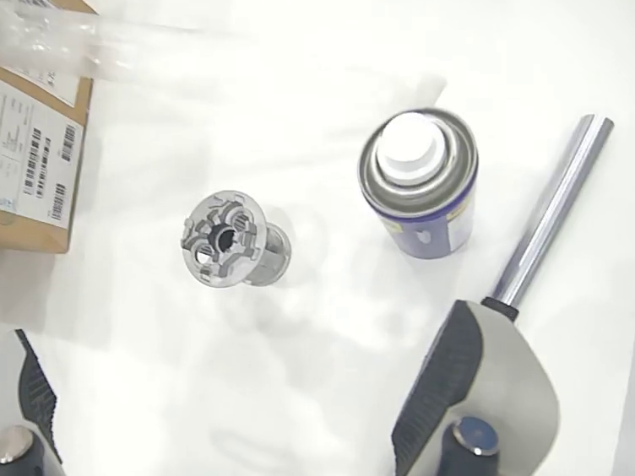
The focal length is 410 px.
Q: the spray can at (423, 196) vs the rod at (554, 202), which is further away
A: the rod
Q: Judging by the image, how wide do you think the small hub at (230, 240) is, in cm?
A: about 7.2cm
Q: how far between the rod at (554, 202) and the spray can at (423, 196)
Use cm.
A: about 10.6cm
